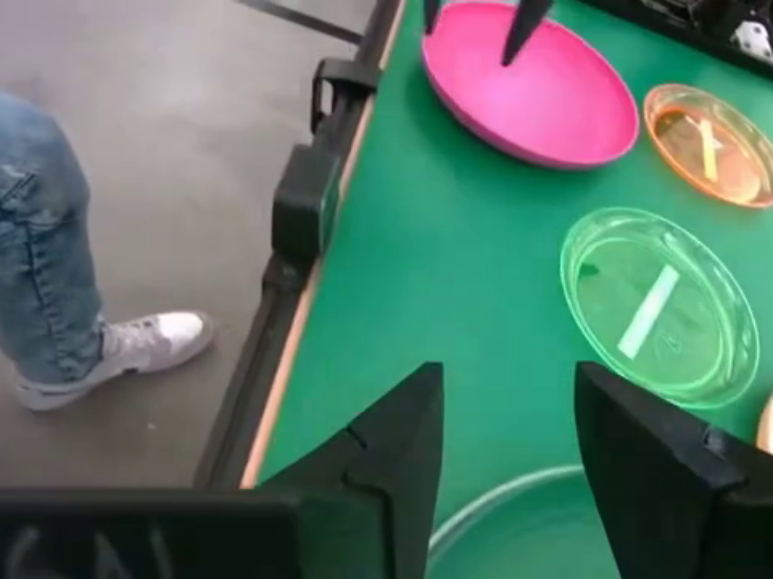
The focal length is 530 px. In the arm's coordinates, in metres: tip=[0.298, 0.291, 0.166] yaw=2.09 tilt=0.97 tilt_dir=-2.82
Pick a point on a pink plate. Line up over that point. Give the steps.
Pink plate: at (548, 106)
Going straight down, the gripper lands at: (386, 520)
Offset right in the image: about 0.112 m
Offset up in the image: about 0.329 m
Image right, in the arm's axes = (cos(yaw), sin(yaw)) = (cos(2.09), sin(2.09)) = (-0.496, 0.868)
Image up, in the arm's axes = (-sin(yaw), cos(yaw)) = (-0.868, -0.496)
Move = offset right * image right + offset up * image up = 0.112 * (-0.496, 0.868) + 0.329 * (-0.868, -0.496) = (-0.341, -0.066) m
Goal = tip + move = (0.298, 0.291) + (-0.341, -0.066) = (-0.043, 0.225) m
Distance to move = sqrt((-0.341)^2 + (-0.066)^2) = 0.347 m
Lined up to begin with (within 0.02 m)? 0.347 >= 0.02, so no
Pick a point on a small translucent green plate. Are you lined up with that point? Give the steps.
Small translucent green plate: at (659, 307)
Going straight down, the gripper lands at: (386, 520)
Offset right in the image: about 0.182 m
Offset up in the image: about 0.147 m
Image right, in the arm's axes = (cos(yaw), sin(yaw)) = (cos(2.09), sin(2.09)) = (-0.496, 0.868)
Image up, in the arm's axes = (-sin(yaw), cos(yaw)) = (-0.868, -0.496)
Move = offset right * image right + offset up * image up = 0.182 * (-0.496, 0.868) + 0.147 * (-0.868, -0.496) = (-0.218, 0.085) m
Goal = tip + move = (0.298, 0.291) + (-0.218, 0.085) = (0.080, 0.376) m
Distance to move = sqrt((-0.218)^2 + 0.085^2) = 0.234 m
Lined up (within 0.02 m)? 0.234 >= 0.02, so no
